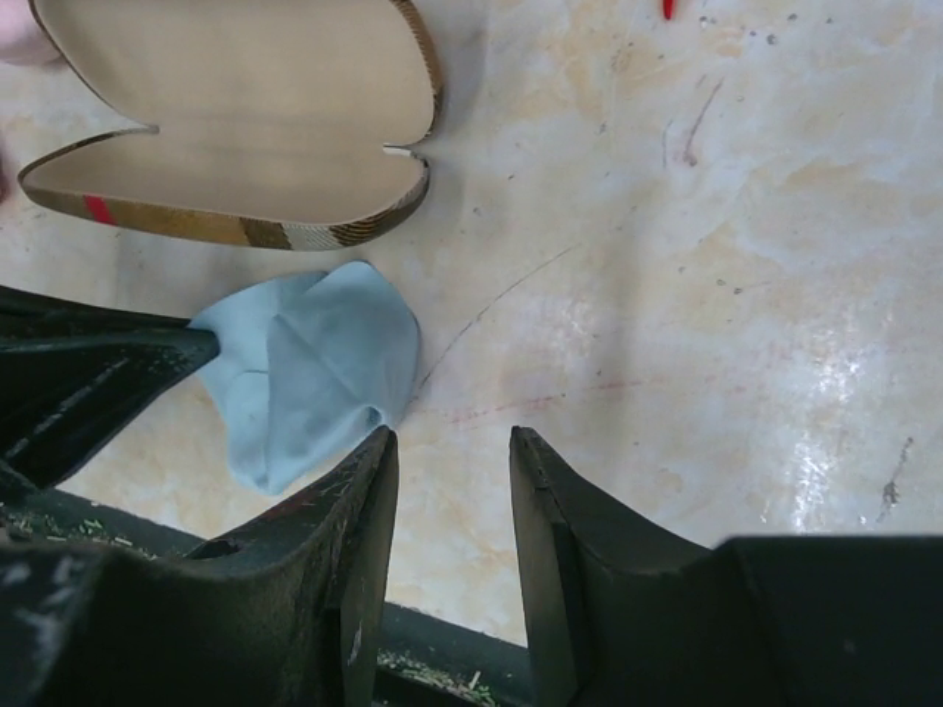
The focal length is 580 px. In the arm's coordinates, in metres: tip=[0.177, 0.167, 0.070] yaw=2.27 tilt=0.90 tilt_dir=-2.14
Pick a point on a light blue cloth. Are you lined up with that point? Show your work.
Light blue cloth: at (316, 367)
Going straight down, the gripper lands at: (518, 410)
Gap right in the picture ≈ -0.067 m
Gap up in the picture ≈ 0.016 m
Picture right, in the arm's axes = (cos(yaw), sin(yaw)) = (cos(2.27), sin(2.27)) = (-0.644, 0.765)
Picture up, in the arm's axes = (-sin(yaw), cos(yaw)) = (-0.765, -0.644)
Move = gap right × picture right + gap up × picture up = -0.067 × (-0.644, 0.765) + 0.016 × (-0.765, -0.644) = (0.031, -0.062) m
Goal = tip + move = (0.177, 0.167) + (0.031, -0.062) = (0.208, 0.105) m
Distance to move = √(0.031² + (-0.062)²) = 0.069 m
Lined up (within 0.02 m)? 0.069 ≥ 0.02, so no
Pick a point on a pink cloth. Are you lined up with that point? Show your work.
Pink cloth: at (24, 43)
Going straight down, the gripper lands at: (518, 410)
Gap right in the picture ≈ -0.212 m
Gap up in the picture ≈ 0.150 m
Picture right, in the arm's axes = (cos(yaw), sin(yaw)) = (cos(2.27), sin(2.27)) = (-0.644, 0.765)
Picture up, in the arm's axes = (-sin(yaw), cos(yaw)) = (-0.765, -0.644)
Move = gap right × picture right + gap up × picture up = -0.212 × (-0.644, 0.765) + 0.150 × (-0.765, -0.644) = (0.022, -0.259) m
Goal = tip + move = (0.177, 0.167) + (0.022, -0.259) = (0.199, -0.092) m
Distance to move = √(0.022² + (-0.259)²) = 0.260 m
Lined up (within 0.02 m)? 0.260 ≥ 0.02, so no
